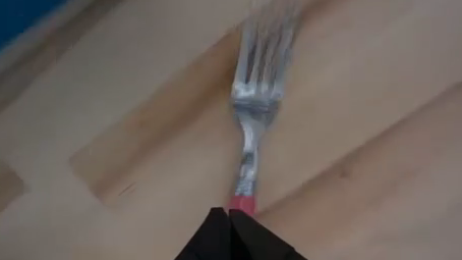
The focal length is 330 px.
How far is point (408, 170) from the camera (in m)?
0.192
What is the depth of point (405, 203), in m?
0.198
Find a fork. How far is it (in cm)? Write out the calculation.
Position in the image: (269, 30)
Edges: (232, 105), (276, 113)
Size in pixels = √((276 − 232)² + (113 − 105)²) = 45 px
Physical size ≈ 2.5 cm
Depth = focal length × physical size / size in pixels = 330 × 2.5 / 45 = 18.3 cm
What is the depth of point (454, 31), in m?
0.169
